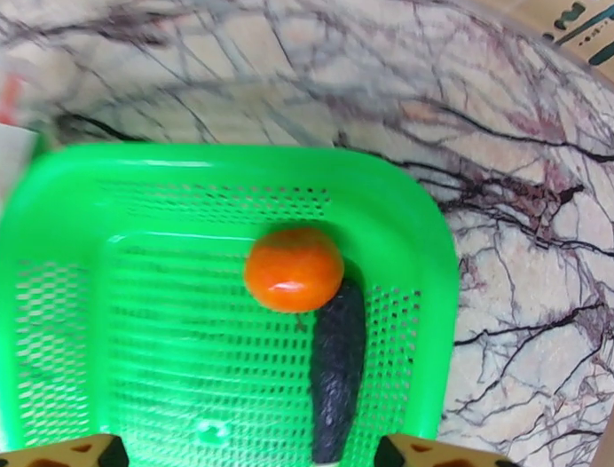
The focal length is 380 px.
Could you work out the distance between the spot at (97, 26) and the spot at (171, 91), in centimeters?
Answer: 10.9 cm.
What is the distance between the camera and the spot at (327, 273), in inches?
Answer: 8.8 in.
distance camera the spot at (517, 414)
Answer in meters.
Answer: 0.278 m.
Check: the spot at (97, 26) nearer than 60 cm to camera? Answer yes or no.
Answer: Yes.
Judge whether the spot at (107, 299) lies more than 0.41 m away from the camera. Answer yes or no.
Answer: No.
